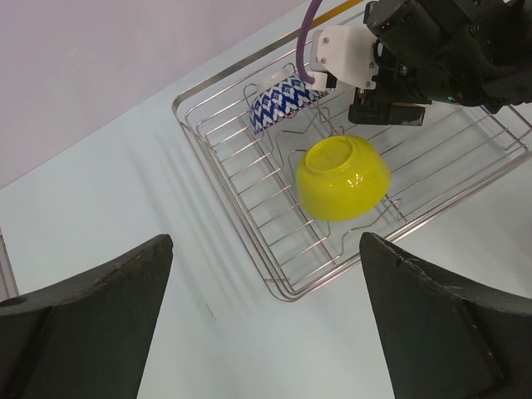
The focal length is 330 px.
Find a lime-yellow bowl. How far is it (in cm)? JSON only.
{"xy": [344, 178], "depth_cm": 34.6}
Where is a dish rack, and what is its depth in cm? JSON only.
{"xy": [445, 160], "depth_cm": 45.5}
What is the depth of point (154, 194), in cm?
50.9
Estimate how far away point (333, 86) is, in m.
0.352
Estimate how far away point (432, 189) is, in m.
0.444
